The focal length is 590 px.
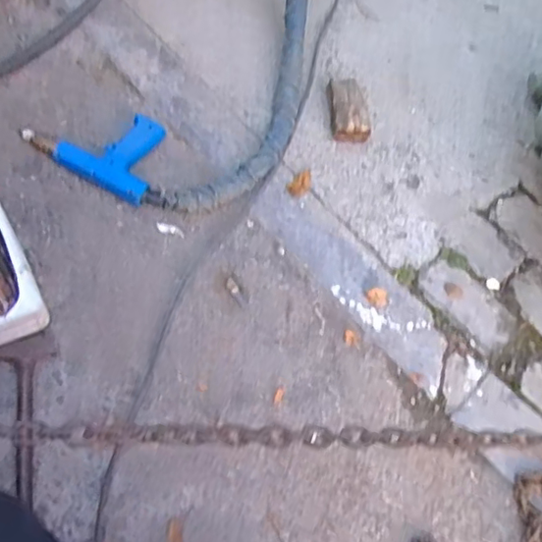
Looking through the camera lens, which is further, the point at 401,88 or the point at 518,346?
the point at 401,88

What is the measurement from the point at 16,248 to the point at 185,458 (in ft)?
1.249

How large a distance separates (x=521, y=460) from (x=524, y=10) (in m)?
0.937

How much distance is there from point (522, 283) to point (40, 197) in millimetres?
810

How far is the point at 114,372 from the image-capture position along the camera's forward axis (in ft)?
2.806

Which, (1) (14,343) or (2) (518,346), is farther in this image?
(2) (518,346)

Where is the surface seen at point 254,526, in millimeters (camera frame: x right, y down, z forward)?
(-26, 338, 814)

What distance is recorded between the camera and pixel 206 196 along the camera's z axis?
0.982 metres

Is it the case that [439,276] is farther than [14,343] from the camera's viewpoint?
Yes

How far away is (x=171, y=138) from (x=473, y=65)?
62.5 cm

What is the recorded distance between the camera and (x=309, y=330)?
0.942 meters

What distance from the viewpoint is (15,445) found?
770 mm

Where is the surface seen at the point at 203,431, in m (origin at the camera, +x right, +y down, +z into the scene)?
(-0.057, 0.131, 0.492)

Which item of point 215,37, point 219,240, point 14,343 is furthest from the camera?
point 215,37

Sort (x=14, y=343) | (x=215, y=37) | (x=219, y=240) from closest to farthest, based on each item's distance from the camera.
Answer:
(x=14, y=343) < (x=219, y=240) < (x=215, y=37)

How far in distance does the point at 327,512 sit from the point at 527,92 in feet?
2.855

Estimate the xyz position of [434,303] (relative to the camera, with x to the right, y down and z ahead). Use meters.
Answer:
(0.256, 0.050, 0.996)

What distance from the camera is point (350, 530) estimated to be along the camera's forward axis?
0.837 metres

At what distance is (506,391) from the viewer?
96.0 cm

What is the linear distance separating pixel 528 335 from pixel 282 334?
393mm

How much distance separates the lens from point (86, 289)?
898 mm

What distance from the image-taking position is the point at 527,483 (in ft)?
2.955

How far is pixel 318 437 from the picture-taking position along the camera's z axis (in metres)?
0.518
